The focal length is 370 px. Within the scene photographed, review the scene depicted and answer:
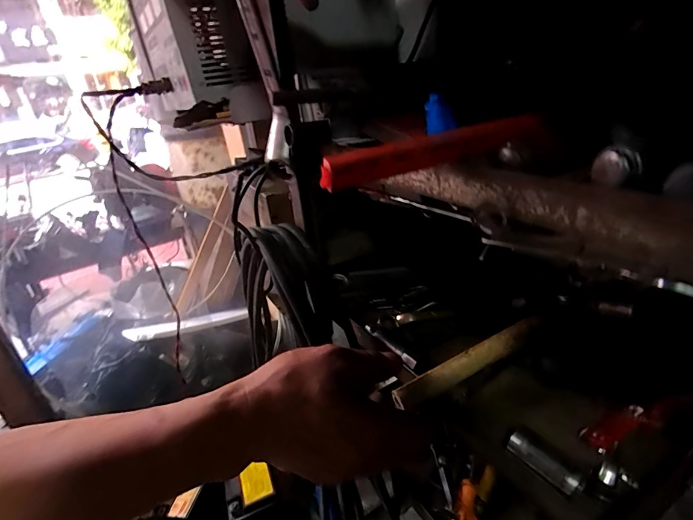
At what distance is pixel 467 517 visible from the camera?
394 mm

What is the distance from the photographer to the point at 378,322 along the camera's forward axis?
0.416 m

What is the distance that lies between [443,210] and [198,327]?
2.936 ft

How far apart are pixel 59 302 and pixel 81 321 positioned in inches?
9.80

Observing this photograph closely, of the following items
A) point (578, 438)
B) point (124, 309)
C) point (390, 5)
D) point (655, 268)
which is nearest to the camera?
point (655, 268)

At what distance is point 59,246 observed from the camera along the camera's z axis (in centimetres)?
145.3

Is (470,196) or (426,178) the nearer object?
(470,196)

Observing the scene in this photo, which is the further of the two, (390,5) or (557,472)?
(390,5)

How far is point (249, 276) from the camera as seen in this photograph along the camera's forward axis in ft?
1.631

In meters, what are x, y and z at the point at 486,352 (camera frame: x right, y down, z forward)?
(0.122, 0.082, 0.331)

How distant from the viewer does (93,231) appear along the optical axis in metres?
1.589

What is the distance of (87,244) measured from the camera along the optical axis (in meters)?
1.507

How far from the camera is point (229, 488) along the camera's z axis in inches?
22.87

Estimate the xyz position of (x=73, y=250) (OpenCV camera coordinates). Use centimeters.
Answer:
(-113.0, -3.7, 147.1)

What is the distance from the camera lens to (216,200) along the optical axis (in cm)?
126.8

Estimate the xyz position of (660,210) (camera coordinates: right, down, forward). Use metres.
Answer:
(0.124, -0.019, 0.156)

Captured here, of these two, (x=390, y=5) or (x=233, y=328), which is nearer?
(x=390, y=5)

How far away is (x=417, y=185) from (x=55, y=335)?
1992mm

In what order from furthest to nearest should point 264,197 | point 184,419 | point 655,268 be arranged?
1. point 264,197
2. point 184,419
3. point 655,268

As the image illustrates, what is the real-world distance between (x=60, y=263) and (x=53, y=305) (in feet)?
1.730

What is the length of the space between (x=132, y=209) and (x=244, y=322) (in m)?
1.038

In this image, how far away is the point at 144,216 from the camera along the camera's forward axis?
5.391 ft

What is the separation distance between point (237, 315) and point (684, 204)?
99.5 centimetres
